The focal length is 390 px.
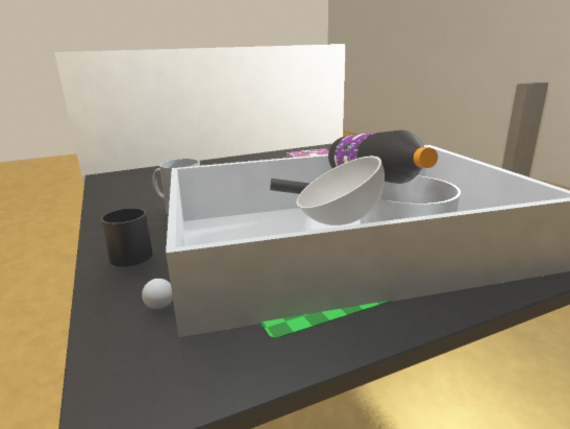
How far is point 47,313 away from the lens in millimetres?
1589

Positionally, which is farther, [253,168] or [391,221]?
[253,168]

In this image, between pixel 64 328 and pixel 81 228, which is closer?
pixel 81 228

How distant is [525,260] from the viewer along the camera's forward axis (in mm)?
593

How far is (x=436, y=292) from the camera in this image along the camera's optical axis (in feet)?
1.879

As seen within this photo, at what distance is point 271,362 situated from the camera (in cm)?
45.0

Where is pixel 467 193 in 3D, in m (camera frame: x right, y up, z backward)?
(0.375, 0.043, -0.819)

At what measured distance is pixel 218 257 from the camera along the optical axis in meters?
0.467

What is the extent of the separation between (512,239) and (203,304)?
44.2 centimetres

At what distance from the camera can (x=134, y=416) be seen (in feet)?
1.257

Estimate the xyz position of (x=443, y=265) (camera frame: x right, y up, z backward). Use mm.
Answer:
(222, -72, -558)

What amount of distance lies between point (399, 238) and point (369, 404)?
821 mm

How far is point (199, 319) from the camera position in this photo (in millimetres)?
491

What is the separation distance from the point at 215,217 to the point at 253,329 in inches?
15.70

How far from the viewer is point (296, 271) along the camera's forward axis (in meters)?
0.502

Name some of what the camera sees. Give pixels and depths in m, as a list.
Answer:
- mug [127,236]: 0.650 m
- bottle [389,148]: 0.627 m
- bowl [340,186]: 0.693 m
- ball [157,293]: 0.528 m

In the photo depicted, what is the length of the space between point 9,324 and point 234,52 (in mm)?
1371

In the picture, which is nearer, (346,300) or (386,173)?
(346,300)
